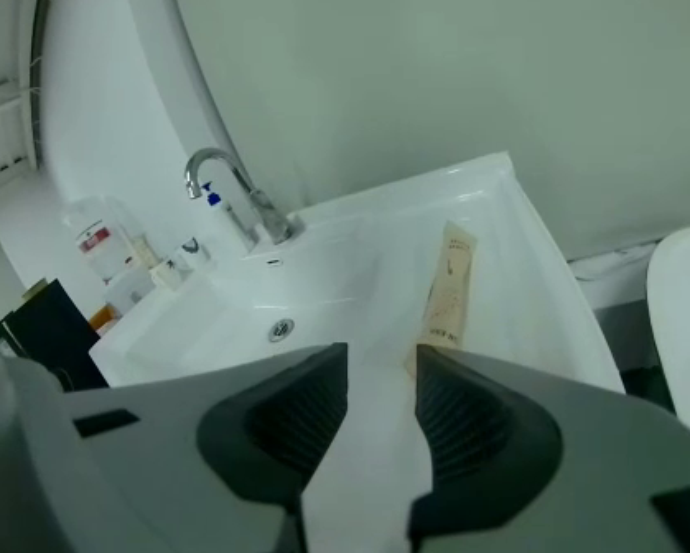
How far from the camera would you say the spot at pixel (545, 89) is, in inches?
around 12.2 inches
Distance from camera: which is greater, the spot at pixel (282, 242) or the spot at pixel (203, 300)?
the spot at pixel (203, 300)
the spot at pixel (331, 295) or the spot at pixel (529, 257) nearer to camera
the spot at pixel (529, 257)
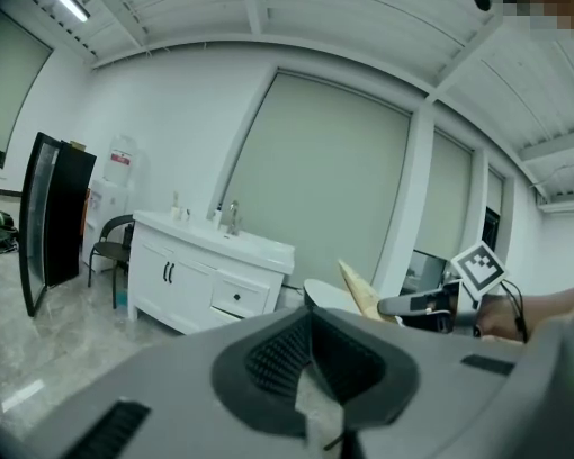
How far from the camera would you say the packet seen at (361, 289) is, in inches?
around 10.7 inches
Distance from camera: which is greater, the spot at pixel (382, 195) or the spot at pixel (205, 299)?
the spot at pixel (382, 195)
